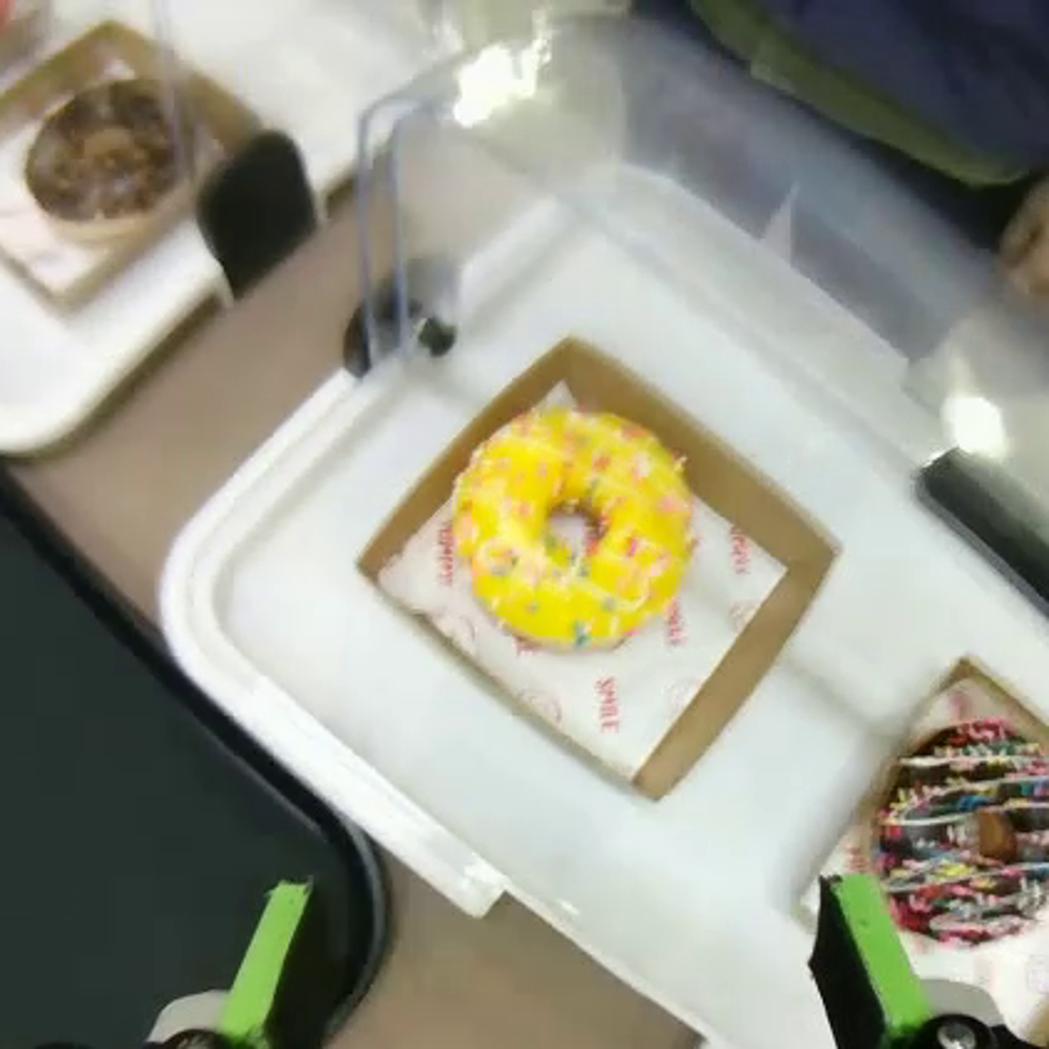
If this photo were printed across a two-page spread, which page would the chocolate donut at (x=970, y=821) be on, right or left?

Right

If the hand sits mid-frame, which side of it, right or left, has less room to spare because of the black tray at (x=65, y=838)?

Left

